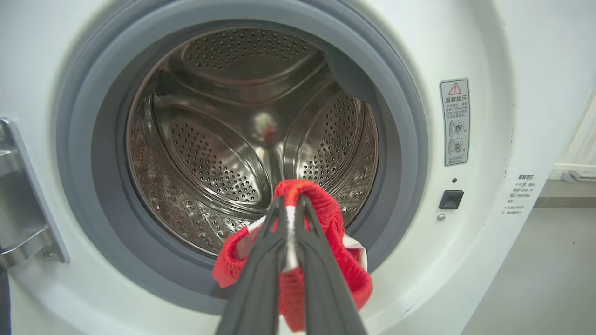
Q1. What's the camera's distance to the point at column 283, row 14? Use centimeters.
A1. 16.4 cm.

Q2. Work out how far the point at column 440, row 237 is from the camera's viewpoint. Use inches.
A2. 9.6 in.

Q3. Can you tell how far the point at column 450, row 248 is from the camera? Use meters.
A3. 0.245 m.

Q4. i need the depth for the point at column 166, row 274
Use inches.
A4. 11.0 in.

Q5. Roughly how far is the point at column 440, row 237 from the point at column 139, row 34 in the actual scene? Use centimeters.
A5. 33.7 cm.

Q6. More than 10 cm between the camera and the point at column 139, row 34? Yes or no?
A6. Yes.

